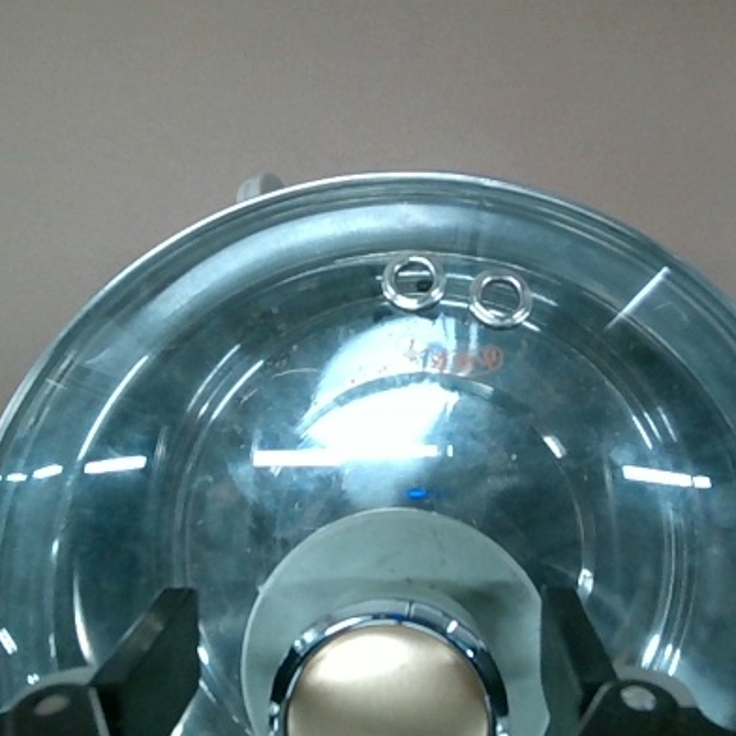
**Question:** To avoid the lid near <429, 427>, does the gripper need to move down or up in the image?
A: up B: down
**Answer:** B

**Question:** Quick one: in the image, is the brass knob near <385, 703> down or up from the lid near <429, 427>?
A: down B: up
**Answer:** A

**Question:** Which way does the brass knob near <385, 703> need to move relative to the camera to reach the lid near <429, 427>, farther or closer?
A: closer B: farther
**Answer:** B

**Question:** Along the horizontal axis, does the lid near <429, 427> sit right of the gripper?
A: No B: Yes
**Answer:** B

